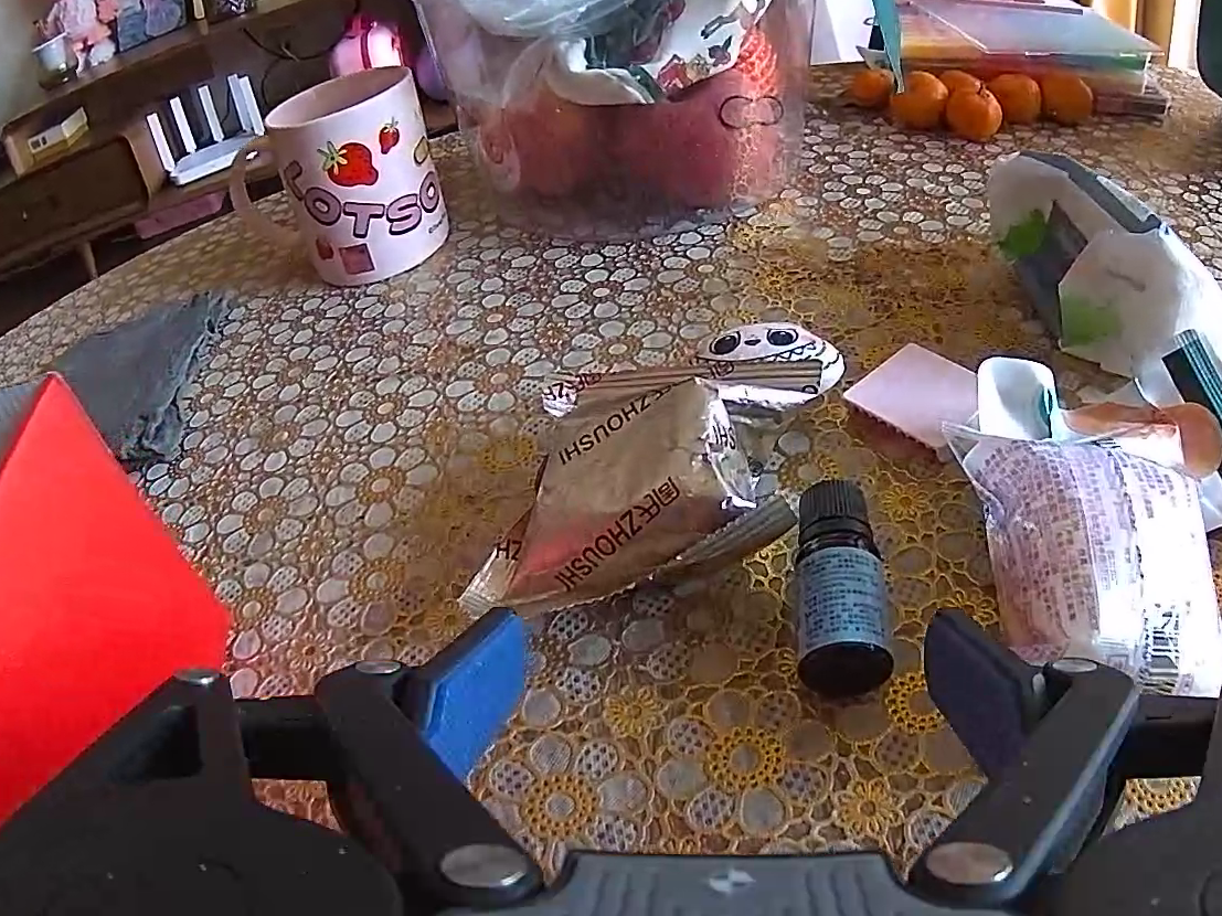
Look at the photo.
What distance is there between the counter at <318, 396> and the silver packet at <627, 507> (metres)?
about 0.189 metres

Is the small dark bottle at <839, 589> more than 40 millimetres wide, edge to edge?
no

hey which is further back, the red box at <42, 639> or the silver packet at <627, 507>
the silver packet

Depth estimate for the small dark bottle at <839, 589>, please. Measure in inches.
about 8.1 inches

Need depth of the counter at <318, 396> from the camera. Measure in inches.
about 12.8 inches

